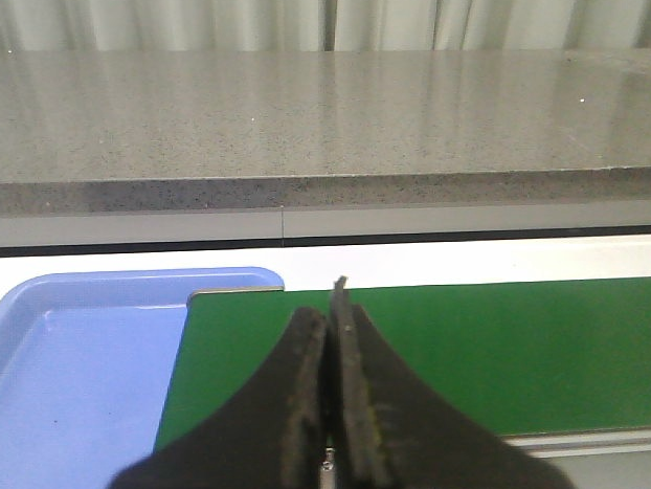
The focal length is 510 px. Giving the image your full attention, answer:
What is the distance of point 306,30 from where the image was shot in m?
1.117

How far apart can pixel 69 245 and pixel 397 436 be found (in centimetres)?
61.4

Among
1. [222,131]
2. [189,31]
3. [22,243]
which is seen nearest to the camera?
[22,243]

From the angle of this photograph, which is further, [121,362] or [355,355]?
[121,362]

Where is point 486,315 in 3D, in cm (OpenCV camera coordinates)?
(12.6, 5.6, 40.6)

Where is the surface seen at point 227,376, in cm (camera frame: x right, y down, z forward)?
(-6.7, 9.0, 35.7)

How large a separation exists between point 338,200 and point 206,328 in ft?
0.798

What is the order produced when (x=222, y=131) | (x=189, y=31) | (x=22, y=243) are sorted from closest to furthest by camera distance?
(x=22, y=243) < (x=222, y=131) < (x=189, y=31)

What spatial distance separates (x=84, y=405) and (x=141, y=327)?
0.093m

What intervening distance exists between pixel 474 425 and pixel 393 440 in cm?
1.2

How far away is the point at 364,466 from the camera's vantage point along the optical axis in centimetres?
7.0

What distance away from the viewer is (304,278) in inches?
22.31

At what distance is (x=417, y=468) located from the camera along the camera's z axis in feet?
0.202

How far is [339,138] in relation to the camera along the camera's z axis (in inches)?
26.11

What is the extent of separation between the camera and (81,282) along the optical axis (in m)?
0.508

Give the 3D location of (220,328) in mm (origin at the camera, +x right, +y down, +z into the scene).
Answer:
(-80, 64, 396)

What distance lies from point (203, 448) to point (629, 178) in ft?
2.110

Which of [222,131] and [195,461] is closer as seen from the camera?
[195,461]

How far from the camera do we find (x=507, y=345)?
1.242 feet

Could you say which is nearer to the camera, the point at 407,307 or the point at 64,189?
the point at 407,307

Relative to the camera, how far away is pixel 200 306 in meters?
0.417

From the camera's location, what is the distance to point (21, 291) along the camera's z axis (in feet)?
1.621

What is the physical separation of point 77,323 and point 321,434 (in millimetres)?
470
